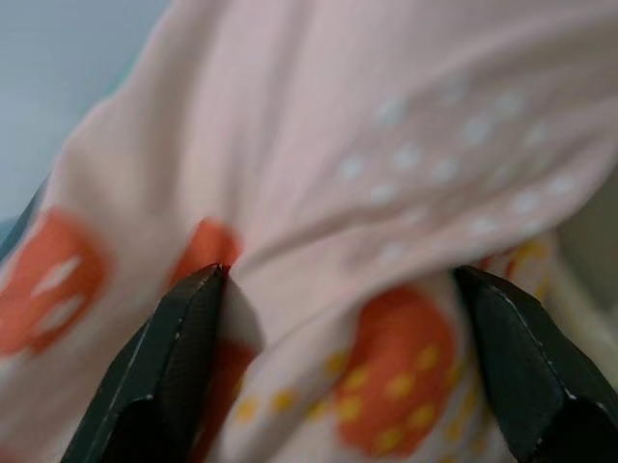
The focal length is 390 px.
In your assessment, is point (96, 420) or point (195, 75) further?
point (195, 75)

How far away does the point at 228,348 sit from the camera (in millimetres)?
96

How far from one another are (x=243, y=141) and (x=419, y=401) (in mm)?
74

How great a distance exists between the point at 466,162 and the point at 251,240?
0.06 m

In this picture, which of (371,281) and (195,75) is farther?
(195,75)

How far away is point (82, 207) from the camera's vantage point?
97mm

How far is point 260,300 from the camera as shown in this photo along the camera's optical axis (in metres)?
0.09

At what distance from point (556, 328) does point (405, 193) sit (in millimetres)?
40

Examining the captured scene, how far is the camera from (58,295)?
8.5cm

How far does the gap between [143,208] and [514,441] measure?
0.339 ft

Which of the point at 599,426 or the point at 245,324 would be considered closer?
the point at 599,426

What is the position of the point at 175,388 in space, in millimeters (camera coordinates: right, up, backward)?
(-25, -30, -73)

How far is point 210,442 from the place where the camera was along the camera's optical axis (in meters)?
0.08

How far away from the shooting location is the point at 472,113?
79 millimetres

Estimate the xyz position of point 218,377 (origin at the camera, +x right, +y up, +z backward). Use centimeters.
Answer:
(-2.1, -3.6, -9.3)

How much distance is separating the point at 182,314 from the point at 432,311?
0.05 meters

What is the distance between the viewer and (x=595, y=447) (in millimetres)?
65

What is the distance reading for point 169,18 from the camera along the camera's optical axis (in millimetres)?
115

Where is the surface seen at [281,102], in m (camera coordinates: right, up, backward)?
(-0.007, 0.031, -0.097)

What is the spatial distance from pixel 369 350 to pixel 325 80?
0.06 m

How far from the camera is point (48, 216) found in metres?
0.09
